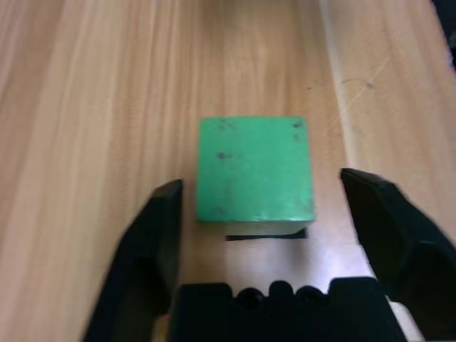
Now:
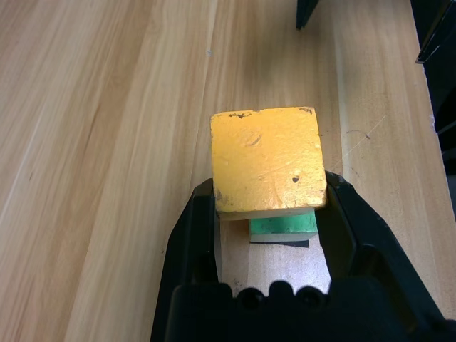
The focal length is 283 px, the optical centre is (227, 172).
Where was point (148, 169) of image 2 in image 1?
[80, 153]
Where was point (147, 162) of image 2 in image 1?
[79, 145]
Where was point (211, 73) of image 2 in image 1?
[159, 24]
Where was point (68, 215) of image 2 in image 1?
out of view
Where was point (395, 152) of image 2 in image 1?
[407, 101]
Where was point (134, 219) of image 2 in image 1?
[62, 223]
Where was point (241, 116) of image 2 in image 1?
moved
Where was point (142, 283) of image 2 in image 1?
[76, 314]
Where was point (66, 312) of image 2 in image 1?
out of view
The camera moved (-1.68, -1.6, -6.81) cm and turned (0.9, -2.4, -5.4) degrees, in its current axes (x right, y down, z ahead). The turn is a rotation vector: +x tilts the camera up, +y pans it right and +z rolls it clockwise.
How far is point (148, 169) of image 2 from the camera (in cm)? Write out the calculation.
In image 1: (80, 153)
Lens distortion: small
With the camera's turn undone = (80, 153) rotated by (-0.9, 2.4, 5.4) degrees = (97, 145)
Parallax in x = 97 - 148 = -51 px
Pixels from centre = 97 - 227 = -130 px
Depth = (focal length * move right - pixels from centre * move ahead) / parallax = (283 * (-1.68) - (-130) * (-6.81)) / (-51) = (-475.44 - 885.3) / (-51) = -1360.74 / (-51) = 26.7 cm
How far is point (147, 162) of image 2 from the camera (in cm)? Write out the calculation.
In image 1: (79, 145)
Lens distortion: small
With the camera's turn undone = (79, 145) rotated by (-0.9, 2.4, 5.4) degrees = (97, 137)
Parallax in x = 97 - 147 = -50 px
Pixels from centre = 97 - 227 = -130 px
Depth = (focal length * move right - pixels from centre * move ahead) / parallax = (283 * (-1.68) - (-130) * (-6.81)) / (-50) = (-475.44 - 885.3) / (-50) = -1360.74 / (-50) = 27.2 cm
